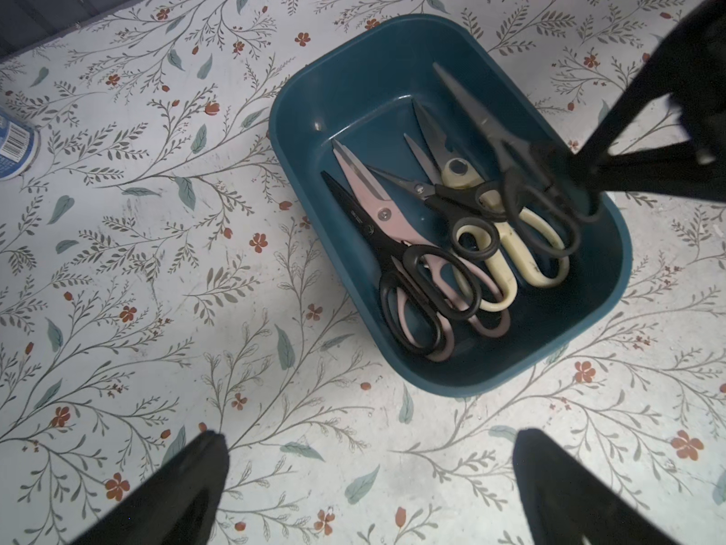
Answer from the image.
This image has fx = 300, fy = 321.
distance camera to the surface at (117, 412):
25 centimetres.
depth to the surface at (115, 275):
28 centimetres.
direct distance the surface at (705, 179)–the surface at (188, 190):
35 centimetres.
